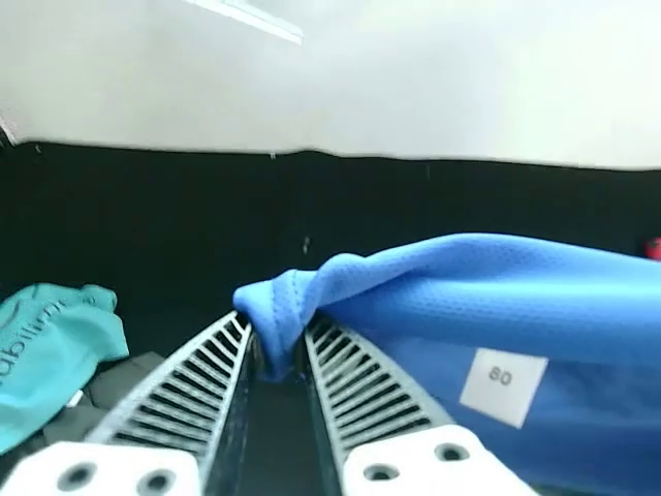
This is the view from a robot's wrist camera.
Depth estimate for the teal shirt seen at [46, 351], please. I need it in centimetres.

The estimated depth of the teal shirt seen at [46, 351] from the camera is 47.3 cm.

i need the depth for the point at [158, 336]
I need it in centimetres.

The point at [158, 336] sits 54.1 cm from the camera.

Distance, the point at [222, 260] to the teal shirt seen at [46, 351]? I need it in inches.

The teal shirt seen at [46, 351] lies at a distance from the point at [222, 260] of about 8.2 in.

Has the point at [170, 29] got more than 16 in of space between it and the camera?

Yes

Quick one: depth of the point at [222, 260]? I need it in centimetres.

Relative to the camera, the point at [222, 260] sits at a depth of 58.8 cm.

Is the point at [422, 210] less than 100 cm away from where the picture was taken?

Yes

